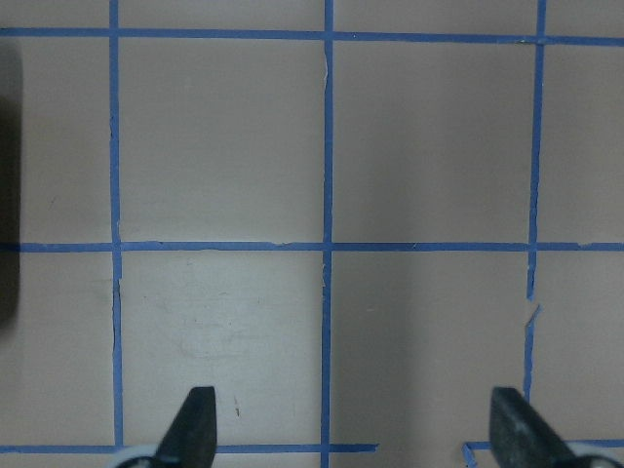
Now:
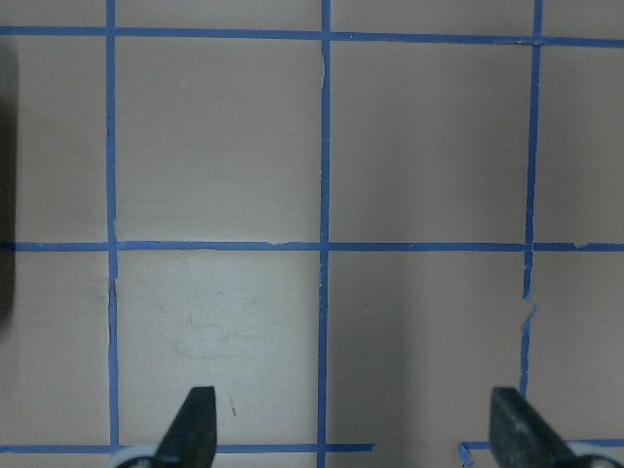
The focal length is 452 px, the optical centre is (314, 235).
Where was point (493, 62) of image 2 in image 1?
[497, 62]
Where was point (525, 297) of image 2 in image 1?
[528, 297]
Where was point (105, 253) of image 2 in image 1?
[109, 254]
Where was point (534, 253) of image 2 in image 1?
[538, 252]
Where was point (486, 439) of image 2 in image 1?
[487, 439]
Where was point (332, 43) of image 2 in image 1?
[335, 43]
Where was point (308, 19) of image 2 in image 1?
[311, 19]
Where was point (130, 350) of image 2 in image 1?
[134, 350]
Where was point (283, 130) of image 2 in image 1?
[286, 130]
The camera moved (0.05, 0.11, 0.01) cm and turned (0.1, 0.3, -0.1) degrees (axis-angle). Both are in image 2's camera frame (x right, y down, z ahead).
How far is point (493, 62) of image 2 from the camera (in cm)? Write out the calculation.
Same point in image 1: (497, 62)
Lens distortion: small
Without the rotation = (497, 62) rotated by (-0.1, -0.3, 0.1) degrees = (494, 64)
Shift in y = 64 - 62 = 2 px, too small to triangulate
Estimated depth ≈ 52.1 cm
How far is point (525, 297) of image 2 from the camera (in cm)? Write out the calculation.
Same point in image 1: (528, 297)
Lens distortion: small
Without the rotation = (528, 297) rotated by (-0.1, -0.3, 0.1) degrees = (525, 298)
Shift in y = 298 - 297 = 1 px, too small to triangulate
Estimated depth ≈ 53.8 cm
